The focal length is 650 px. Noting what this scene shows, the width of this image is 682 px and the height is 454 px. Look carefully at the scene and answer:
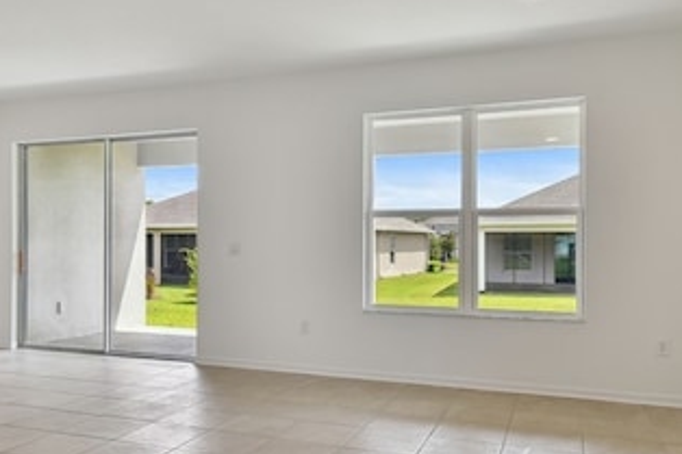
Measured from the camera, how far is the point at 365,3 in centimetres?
436

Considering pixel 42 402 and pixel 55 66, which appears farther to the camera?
pixel 55 66

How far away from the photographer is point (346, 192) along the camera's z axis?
5.93m

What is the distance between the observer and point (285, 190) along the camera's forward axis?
6.14 meters

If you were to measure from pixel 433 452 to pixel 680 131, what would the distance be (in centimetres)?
311

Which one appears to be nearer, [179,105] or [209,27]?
[209,27]

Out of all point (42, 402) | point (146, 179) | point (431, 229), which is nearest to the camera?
point (42, 402)

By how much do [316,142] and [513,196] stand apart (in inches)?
71.5

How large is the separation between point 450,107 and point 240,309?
2.71 metres

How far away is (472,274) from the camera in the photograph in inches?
220

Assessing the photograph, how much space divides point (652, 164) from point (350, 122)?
2454mm

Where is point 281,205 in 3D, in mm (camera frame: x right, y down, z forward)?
(-588, -200, 6152)

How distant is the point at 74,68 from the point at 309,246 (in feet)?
8.90

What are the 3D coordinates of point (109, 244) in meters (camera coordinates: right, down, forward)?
(-2.59, 0.20, 7.06)

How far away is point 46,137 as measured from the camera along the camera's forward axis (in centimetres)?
711

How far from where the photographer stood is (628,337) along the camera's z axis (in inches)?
202

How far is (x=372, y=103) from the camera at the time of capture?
232 inches

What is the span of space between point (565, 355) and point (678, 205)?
55.2 inches

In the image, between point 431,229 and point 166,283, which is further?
point 166,283

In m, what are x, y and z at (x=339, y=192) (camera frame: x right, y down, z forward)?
(-0.03, -0.31, 5.95)

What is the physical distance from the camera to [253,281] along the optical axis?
6.22m

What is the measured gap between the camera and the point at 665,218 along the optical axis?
509 centimetres

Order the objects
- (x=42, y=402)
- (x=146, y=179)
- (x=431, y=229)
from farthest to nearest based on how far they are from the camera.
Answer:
(x=146, y=179)
(x=431, y=229)
(x=42, y=402)
